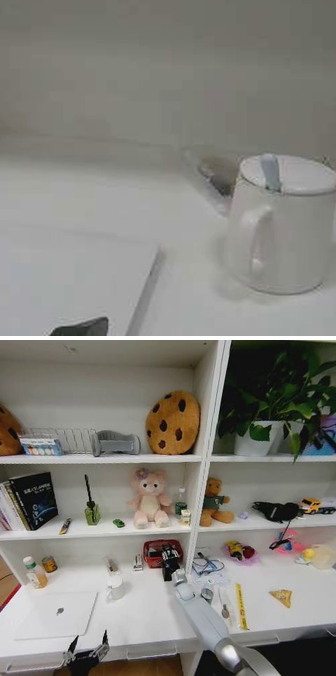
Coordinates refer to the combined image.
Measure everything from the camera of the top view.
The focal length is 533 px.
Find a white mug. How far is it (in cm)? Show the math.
Pixel: (285, 225)
Edges: (269, 294), (292, 155)
Size in pixels = sqrt((292 - 269)^2 + (294 - 155)^2) = 141 px
Real size ≈ 12.1 cm
Depth = focal length * real size / size in pixels = 533 * 12.1 / 141 = 45.7 cm
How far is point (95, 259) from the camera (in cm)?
45.4
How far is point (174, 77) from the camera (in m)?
0.749
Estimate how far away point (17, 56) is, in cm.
75.3
